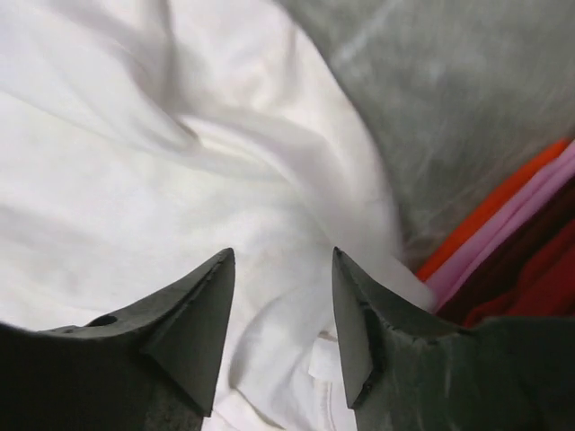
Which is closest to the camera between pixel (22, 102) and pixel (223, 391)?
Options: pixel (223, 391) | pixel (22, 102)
pixel (22, 102)
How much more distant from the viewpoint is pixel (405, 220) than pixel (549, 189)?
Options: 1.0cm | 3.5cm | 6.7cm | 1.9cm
3.5cm
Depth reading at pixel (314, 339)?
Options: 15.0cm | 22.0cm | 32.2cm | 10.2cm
22.0cm
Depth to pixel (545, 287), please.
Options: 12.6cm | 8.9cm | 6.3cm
12.6cm
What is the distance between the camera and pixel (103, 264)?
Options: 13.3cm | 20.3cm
20.3cm
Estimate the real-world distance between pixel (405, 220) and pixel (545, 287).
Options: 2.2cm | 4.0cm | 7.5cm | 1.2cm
7.5cm
